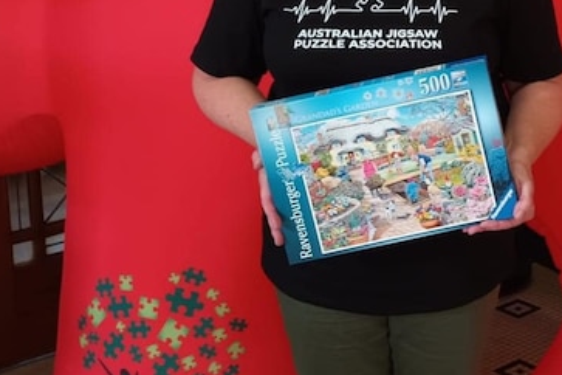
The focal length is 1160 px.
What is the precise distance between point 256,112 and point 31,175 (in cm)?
130

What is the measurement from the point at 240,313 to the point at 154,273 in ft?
0.42

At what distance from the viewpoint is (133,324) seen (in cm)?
163

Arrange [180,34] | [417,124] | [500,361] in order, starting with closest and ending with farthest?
1. [417,124]
2. [180,34]
3. [500,361]

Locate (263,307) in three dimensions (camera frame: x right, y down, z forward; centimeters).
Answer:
(-2, 16, 161)

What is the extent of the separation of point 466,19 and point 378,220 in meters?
0.22

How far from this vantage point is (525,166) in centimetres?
117

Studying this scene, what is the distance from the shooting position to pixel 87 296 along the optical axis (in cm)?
167

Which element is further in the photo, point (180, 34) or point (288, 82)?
point (180, 34)

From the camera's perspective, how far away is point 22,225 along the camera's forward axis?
93.7 inches

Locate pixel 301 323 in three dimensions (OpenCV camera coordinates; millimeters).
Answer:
(23, 147, 1278)

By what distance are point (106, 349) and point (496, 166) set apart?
73 cm

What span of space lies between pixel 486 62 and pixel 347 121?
15 cm

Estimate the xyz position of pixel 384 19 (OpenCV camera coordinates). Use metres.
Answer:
(0.10, -0.17, 1.15)

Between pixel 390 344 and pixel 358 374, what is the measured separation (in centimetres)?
5

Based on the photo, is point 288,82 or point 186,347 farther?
point 186,347

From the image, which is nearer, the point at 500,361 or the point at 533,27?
the point at 533,27

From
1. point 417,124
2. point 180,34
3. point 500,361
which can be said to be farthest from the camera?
point 500,361

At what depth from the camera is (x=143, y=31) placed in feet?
5.02

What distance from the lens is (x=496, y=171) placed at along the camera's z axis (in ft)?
3.73

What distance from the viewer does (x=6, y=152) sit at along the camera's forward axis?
5.67ft

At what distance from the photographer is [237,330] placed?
161 centimetres

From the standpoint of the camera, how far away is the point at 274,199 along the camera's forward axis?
119 centimetres
